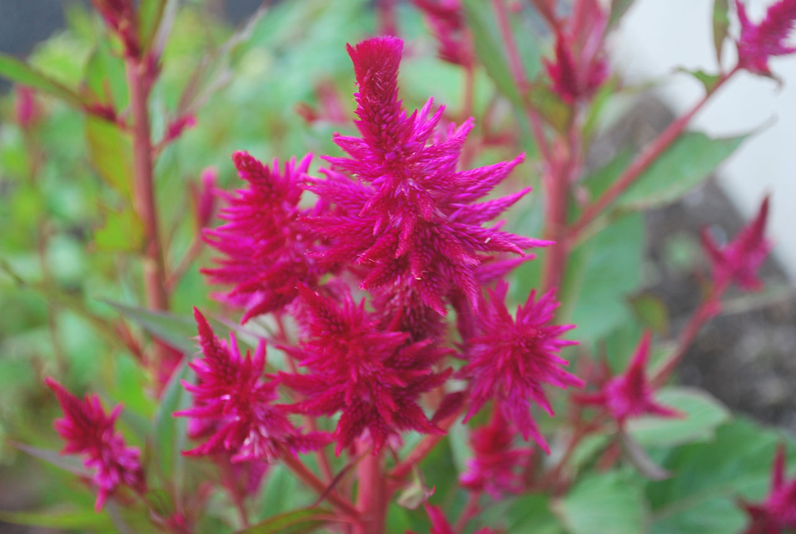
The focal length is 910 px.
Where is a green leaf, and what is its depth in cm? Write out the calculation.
Pixel: (679, 170)
Opposite edges: (619, 205), (746, 135)
Apparent size = √((746 − 619)² + (205 − 135)²) = 145 px
True size ≈ 5.9 cm
Depth = focal length × true size ÷ apparent size = 910 × 5.9 ÷ 145 = 37.0 cm
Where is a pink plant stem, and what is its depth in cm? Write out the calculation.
Pixel: (642, 162)
Opposite edges: (568, 237), (737, 67)
Apparent size = √((737 − 568)² + (237 − 67)²) = 240 px
True size ≈ 10.1 cm
Depth = focal length × true size ÷ apparent size = 910 × 10.1 ÷ 240 = 38.3 cm
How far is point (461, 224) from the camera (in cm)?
24.6
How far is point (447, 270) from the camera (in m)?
0.25
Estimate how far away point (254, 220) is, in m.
0.26
